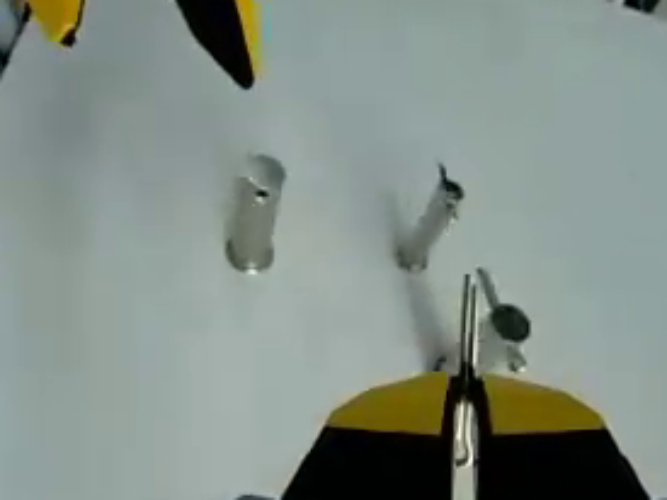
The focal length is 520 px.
Please compute the straight-line distance between the surface at (556, 282) and the surface at (71, 401). Answer in centimetres. Reply in plain English.
Answer:
Around 28.2cm.
Which of the surface at (49, 180) and the surface at (352, 183) is the camera farther from? Reply in plain English.
Answer:
The surface at (352, 183) lies farther out.
How much farther from the camera is the surface at (428, 32) than the surface at (556, 282) in centimetres? Reply in plain English.
Answer:
It's 15.1cm farther away.
I'd like the distance from the camera to the surface at (71, 401). Answer in centimetres. Reply in plain English.
Answer:
Maybe 20.0cm.
Which lies at a shorter distance from the camera: the surface at (59, 214) or the surface at (268, 462)? Reply in plain English.
Answer:
The surface at (268, 462), I think.
